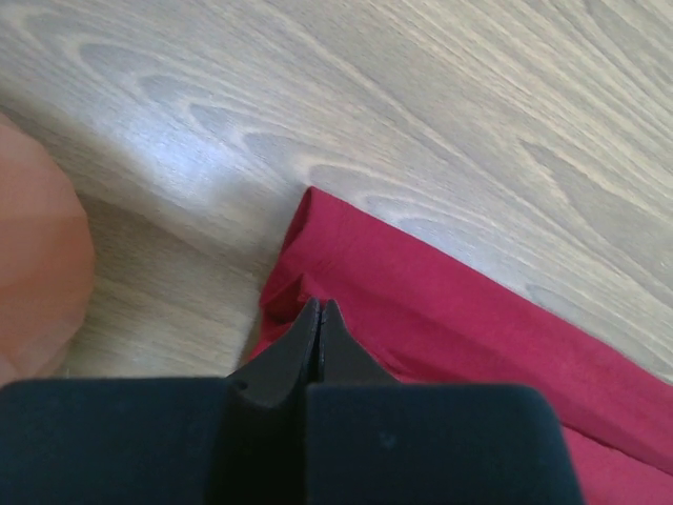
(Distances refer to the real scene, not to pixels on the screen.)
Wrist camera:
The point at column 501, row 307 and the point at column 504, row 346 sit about 0.024 metres from each other.
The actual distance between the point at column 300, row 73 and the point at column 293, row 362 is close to 0.161 metres.
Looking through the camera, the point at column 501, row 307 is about 0.245 metres away.
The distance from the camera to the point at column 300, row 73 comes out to 0.203 metres.
